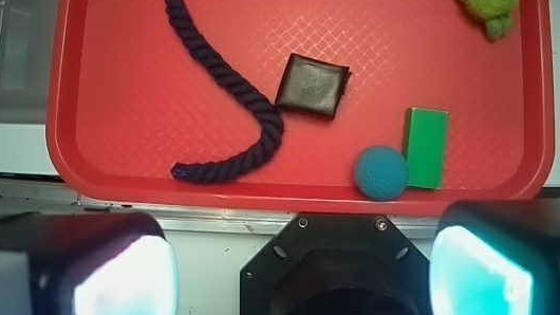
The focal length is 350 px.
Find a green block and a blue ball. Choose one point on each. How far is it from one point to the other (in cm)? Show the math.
Green block: at (426, 124), depth ≈ 26.7 cm
Blue ball: at (381, 169), depth ≈ 24.9 cm
Difference across the image ≈ 5.0 cm
Depth difference = 26.7 - 24.9 = 1.8 cm
Distance = √(difference across the image² + depth difference²) = √(5.0² + 1.8²) = 5.3 cm
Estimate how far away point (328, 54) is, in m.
0.288
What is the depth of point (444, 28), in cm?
28.8
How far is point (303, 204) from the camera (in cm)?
26.1
